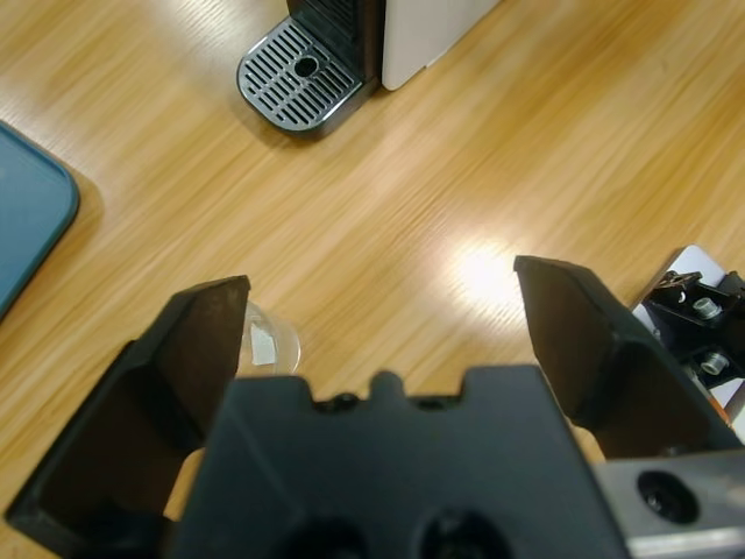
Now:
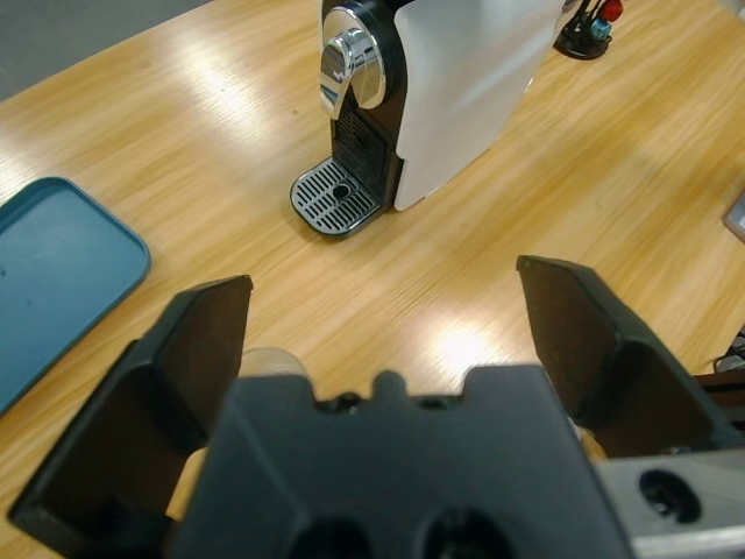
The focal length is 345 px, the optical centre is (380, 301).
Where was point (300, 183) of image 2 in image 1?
[249, 60]
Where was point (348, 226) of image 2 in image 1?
[320, 117]
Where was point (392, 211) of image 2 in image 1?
[382, 92]
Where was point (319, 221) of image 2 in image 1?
[280, 114]
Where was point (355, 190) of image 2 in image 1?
[326, 63]
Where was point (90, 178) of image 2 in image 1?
out of view
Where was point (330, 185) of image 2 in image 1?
[289, 60]
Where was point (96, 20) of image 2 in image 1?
out of view
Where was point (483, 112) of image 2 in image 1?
out of view
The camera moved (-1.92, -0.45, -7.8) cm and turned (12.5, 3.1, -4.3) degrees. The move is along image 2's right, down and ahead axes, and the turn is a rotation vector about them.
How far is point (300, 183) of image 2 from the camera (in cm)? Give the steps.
In image 1: (249, 60)
Lens distortion: small
With the camera's turn undone = (249, 60) rotated by (-12.5, -3.1, 4.3) degrees = (258, 147)
Shift in x = 258 - 300 = -42 px
Pixels from centre = 258 - 380 = -122 px
Depth = (focal length * move right - pixels from centre * move ahead) / shift = (345 * (-1.92) - (-122) * (-7.8)) / (-42) = (-662.4 - 951.6) / (-42) = -1614 / (-42) = 38.4 cm
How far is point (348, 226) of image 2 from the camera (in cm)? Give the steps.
In image 1: (320, 117)
Lens distortion: small
With the camera's turn undone = (320, 117) rotated by (-12.5, -3.1, 4.3) degrees = (317, 199)
Shift in x = 317 - 348 = -31 px
Pixels from centre = 317 - 380 = -63 px
Depth = (focal length * move right - pixels from centre * move ahead) / shift = (345 * (-1.92) - (-63) * (-7.8)) / (-31) = (-662.4 - 491.4) / (-31) = -1153.8 / (-31) = 37.2 cm
